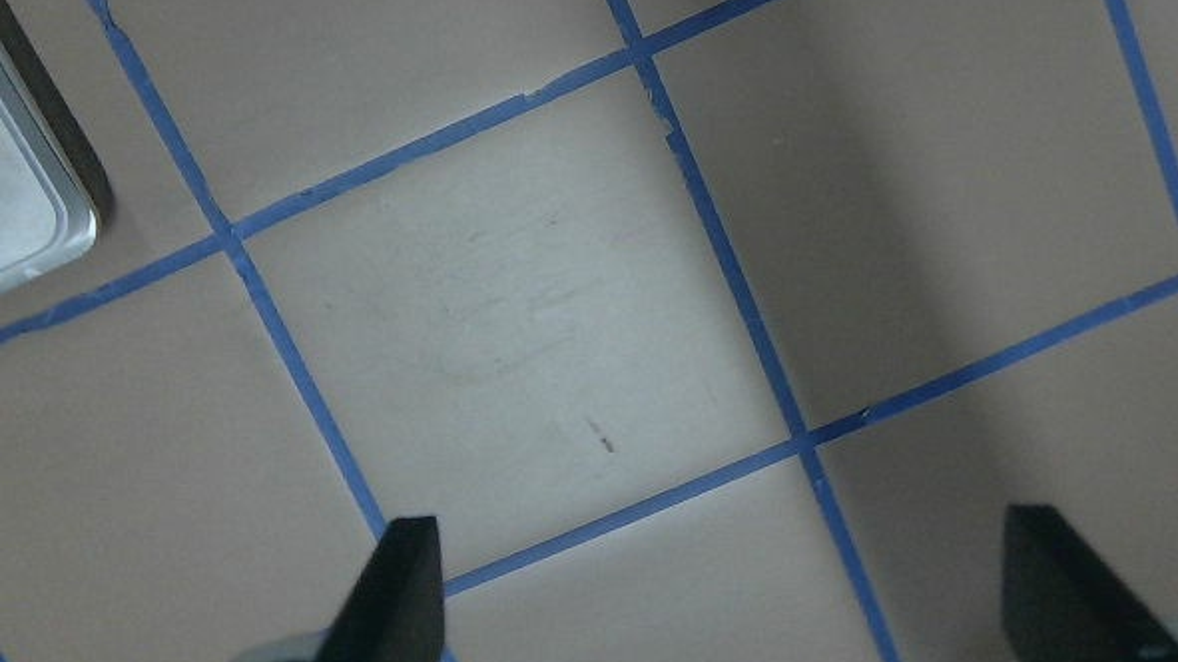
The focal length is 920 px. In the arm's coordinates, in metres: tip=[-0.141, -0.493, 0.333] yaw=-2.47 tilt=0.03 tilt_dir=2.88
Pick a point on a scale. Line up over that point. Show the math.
Scale: pixel (38, 192)
Going straight down, the gripper lands at: (660, 222)
Gap right in the picture ≈ -0.306 m
Gap up in the picture ≈ 0.028 m
Picture right, in the arm's axes = (cos(yaw), sin(yaw)) = (cos(-2.47), sin(-2.47)) = (-0.783, -0.622)
Picture up, in the arm's axes = (-sin(yaw), cos(yaw)) = (0.622, -0.783)
Move = gap right × picture right + gap up × picture up = -0.306 × (-0.783, -0.622) + 0.028 × (0.622, -0.783) = (0.257, 0.168) m
Target = tip + move = (-0.141, -0.493) + (0.257, 0.168) = (0.116, -0.325) m
Length of the move = √(0.257² + 0.168²) = 0.307 m
Lined up to begin with (within 0.02 m)? 0.307 ≥ 0.02, so no
